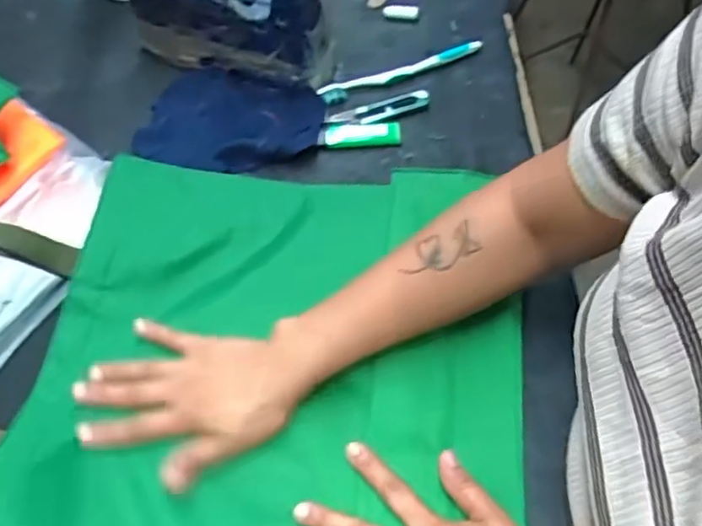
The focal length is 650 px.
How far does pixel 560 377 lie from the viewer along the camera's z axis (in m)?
0.49

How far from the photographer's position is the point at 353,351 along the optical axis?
1.469 ft

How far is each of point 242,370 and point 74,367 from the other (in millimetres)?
141

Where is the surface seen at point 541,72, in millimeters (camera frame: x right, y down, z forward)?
(504, -504, 1715)

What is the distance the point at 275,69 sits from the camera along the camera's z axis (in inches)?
24.50

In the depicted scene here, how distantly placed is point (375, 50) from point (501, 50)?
0.428 ft

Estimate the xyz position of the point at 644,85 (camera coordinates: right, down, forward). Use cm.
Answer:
(14.2, -8.6, 31.4)

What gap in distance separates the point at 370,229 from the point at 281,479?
0.21 meters

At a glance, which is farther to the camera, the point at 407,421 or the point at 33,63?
the point at 33,63

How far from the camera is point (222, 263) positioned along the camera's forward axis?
0.55 meters

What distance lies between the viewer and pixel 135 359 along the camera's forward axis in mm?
497

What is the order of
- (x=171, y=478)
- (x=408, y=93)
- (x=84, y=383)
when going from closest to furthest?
(x=171, y=478) → (x=84, y=383) → (x=408, y=93)

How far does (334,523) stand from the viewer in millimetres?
420

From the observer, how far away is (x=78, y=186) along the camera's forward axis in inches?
21.79

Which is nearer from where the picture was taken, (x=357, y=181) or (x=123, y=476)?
(x=123, y=476)

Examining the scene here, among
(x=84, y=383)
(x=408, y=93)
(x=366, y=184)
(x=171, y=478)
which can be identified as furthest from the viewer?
(x=408, y=93)

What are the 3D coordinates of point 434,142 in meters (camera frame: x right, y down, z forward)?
(0.078, -0.112, 0.604)

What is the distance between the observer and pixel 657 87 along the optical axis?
0.30 metres

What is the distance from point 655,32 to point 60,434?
134.2 cm

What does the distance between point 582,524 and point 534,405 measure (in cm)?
11.5

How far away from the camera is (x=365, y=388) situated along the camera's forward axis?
18.82 inches

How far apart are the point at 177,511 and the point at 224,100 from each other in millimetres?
374

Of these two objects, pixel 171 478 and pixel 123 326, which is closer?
pixel 171 478
